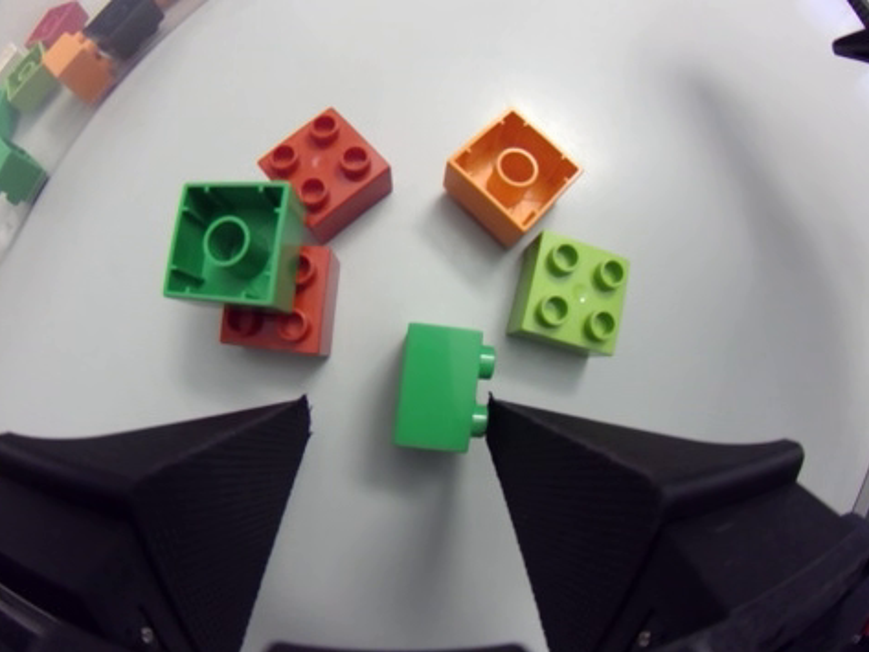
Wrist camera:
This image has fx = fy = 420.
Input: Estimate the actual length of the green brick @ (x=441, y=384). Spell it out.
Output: thirty-two millimetres
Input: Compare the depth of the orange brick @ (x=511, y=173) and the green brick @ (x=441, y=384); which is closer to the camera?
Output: the green brick
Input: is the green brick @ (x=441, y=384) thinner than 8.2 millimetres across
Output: no
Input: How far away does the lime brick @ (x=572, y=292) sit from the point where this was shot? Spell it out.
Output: one hundred seventeen millimetres
